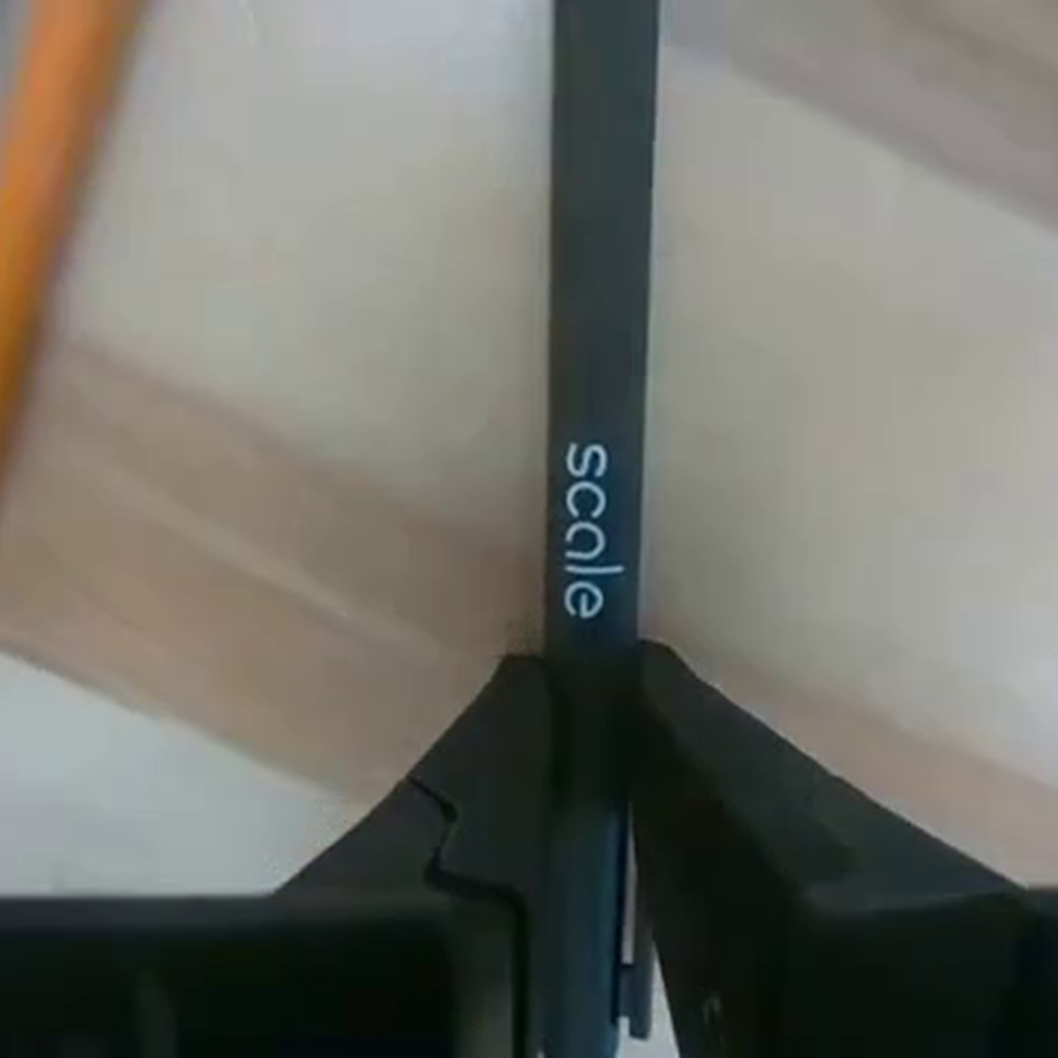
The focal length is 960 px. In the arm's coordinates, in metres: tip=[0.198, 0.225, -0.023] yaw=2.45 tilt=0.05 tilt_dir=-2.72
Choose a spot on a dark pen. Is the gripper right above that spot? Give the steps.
Dark pen: at (603, 442)
Spot straight below the gripper: (582, 700)
Offset right in the picture: about -0.001 m
Offset up in the picture: about 0.032 m
Picture right, in the arm's axes = (cos(yaw), sin(yaw)) = (cos(2.45), sin(2.45)) = (-0.770, 0.638)
Picture up, in the arm's axes = (-sin(yaw), cos(yaw)) = (-0.638, -0.770)
Move = offset right * picture right + offset up * picture up = -0.001 * (-0.770, 0.638) + 0.032 * (-0.638, -0.770) = (-0.020, -0.025) m
New position = tip + move = (0.198, 0.225) + (-0.020, -0.025) = (0.178, 0.200) m
Length of the move = sqrt((-0.020)^2 + (-0.025)^2) = 0.032 m
Lined up (within 0.02 m)? 0.032 >= 0.02, so no
